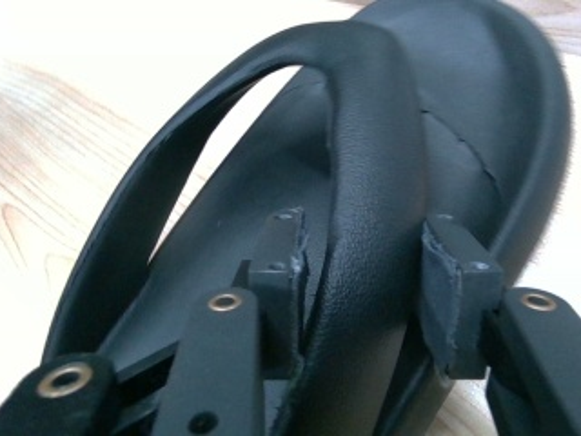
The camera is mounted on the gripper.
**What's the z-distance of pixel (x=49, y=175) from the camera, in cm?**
23.7 cm from the camera.

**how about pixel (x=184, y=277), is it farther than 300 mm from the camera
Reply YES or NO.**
NO

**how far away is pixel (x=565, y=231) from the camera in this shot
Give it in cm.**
11.9 cm, roughly.

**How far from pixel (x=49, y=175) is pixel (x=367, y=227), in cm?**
I'd say 22.1 cm.

